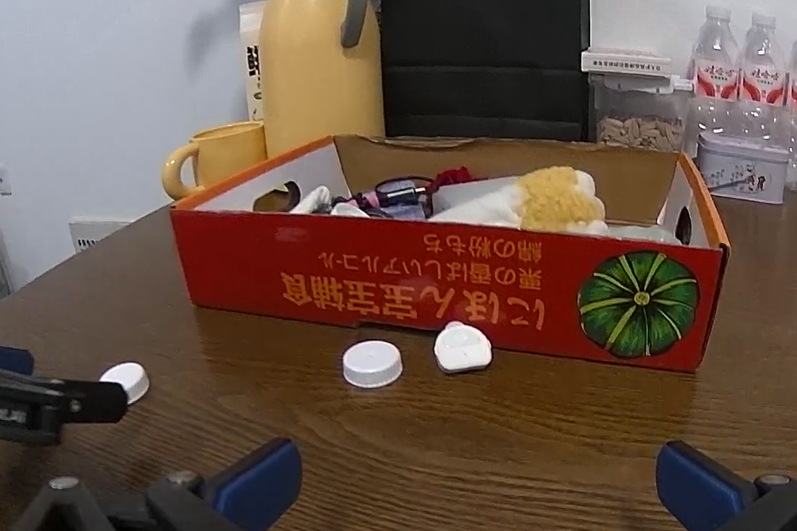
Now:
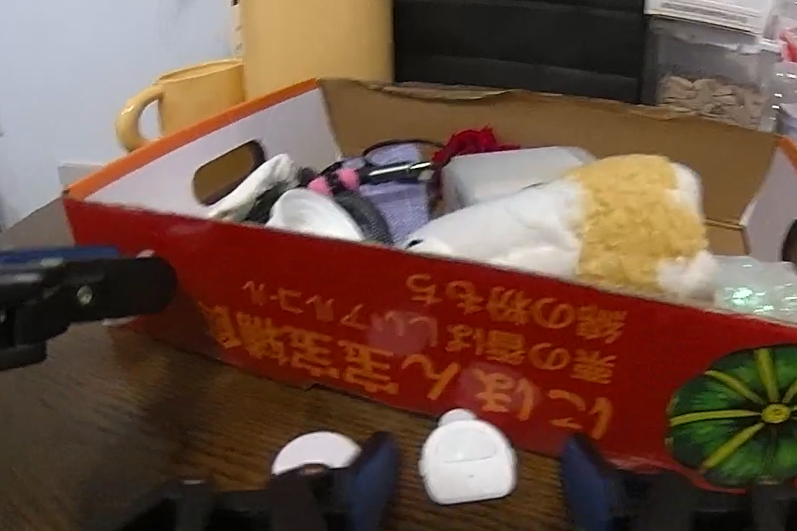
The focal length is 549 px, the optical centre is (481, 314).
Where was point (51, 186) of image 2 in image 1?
[63, 243]
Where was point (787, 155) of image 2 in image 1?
[681, 164]
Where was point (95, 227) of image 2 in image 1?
[200, 229]
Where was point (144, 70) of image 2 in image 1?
[156, 132]
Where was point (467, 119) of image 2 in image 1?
[448, 162]
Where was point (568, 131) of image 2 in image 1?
[522, 165]
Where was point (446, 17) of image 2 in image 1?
[425, 83]
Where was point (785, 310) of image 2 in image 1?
hidden
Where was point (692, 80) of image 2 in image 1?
[623, 120]
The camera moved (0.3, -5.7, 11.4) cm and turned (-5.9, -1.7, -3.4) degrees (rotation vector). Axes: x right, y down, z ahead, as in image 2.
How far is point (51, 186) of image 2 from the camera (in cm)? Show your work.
In image 1: (63, 243)
Lens distortion: too large to triangulate
Depth by eye ≈ 101.6 cm
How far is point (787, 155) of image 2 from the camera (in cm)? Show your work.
In image 1: (681, 164)
Lens distortion: too large to triangulate
Depth by eye ≈ 27.1 cm
